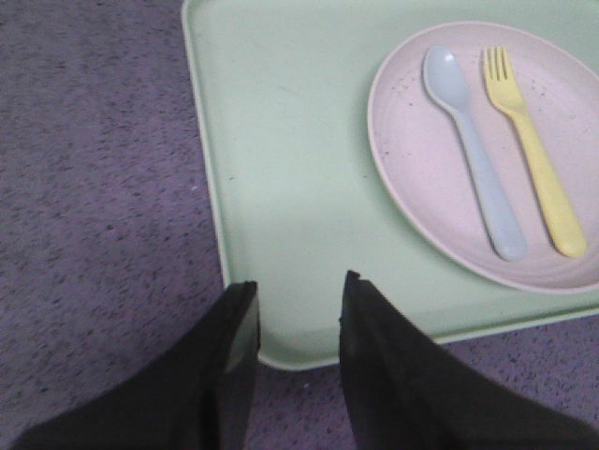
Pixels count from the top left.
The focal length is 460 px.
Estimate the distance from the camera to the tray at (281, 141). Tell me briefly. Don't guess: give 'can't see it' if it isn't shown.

It's roughly 29.7cm from the lens.

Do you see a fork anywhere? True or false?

True.

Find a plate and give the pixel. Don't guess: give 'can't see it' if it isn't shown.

(413, 158)

